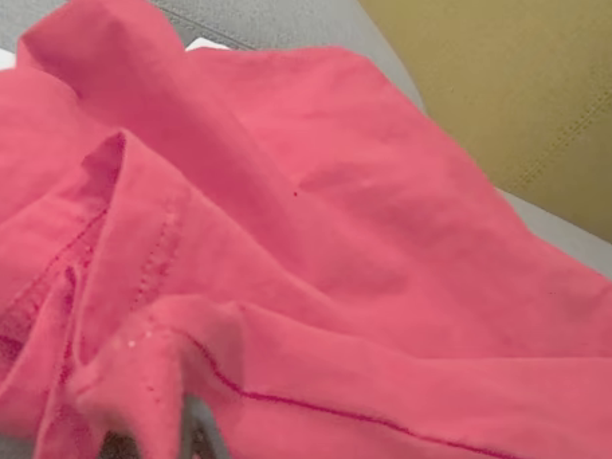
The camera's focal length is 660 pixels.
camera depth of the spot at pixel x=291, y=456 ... 12.0 centimeters
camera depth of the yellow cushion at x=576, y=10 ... 67.4 centimeters
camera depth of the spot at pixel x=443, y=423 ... 14.2 centimeters
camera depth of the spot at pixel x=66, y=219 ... 13.4 centimeters
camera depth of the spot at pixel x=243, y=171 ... 20.4 centimeters
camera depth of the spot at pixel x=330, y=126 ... 26.6 centimeters
